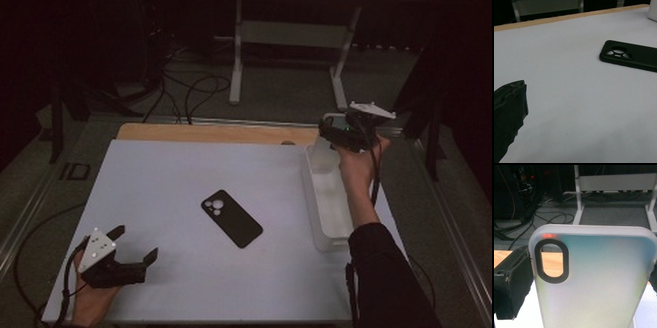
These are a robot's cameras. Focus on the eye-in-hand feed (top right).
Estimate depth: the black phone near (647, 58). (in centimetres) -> Roughly 26.2 centimetres.
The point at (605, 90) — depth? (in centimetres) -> Somewhere near 21.5 centimetres.
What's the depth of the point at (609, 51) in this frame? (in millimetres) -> Estimated at 281 millimetres.
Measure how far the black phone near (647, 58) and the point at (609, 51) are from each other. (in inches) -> Roughly 2.8 inches in a straight line.
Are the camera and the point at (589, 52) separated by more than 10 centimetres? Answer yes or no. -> Yes.
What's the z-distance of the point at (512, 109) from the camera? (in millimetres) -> Estimated at 76 millimetres.
